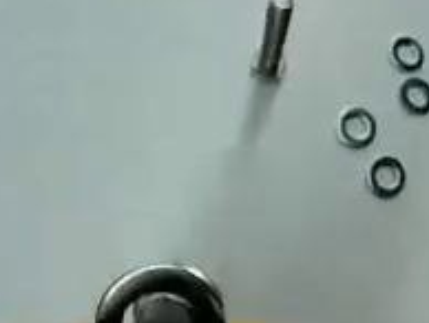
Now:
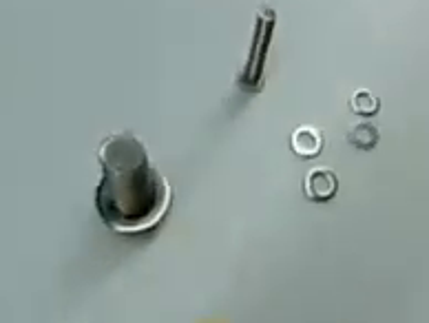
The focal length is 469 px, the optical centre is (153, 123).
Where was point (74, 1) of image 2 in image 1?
[19, 23]
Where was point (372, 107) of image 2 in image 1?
[415, 56]
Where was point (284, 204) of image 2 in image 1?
[352, 210]
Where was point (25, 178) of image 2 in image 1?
[40, 273]
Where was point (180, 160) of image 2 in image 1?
[217, 195]
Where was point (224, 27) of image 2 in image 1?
[213, 2]
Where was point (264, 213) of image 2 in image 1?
[331, 231]
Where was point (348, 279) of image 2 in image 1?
out of view
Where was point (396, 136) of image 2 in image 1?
out of view
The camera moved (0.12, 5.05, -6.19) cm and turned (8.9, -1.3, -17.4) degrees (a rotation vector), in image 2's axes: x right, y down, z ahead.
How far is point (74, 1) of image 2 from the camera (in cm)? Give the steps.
Match in image 1: (19, 23)
Lens distortion: too large to triangulate
Depth ≈ 31.9 cm
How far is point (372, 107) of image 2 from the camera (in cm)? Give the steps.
Match in image 1: (415, 56)
Lens distortion: too large to triangulate
Depth ≈ 27.1 cm
